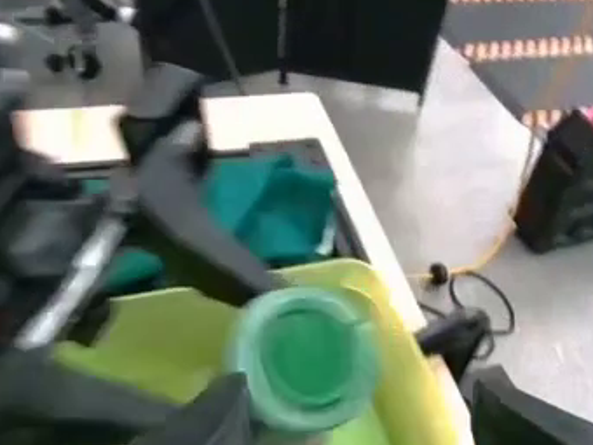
Prompt: If someone blew on the yellow tray at pixel 157,358 from the side facing away from the middle of the photo, which way would it drift in the image, right or left?
Response: Right.

Prompt: With x growing to the right, is centre_x minus the yellow tray at pixel 157,358's x less than zero?
Response: No.

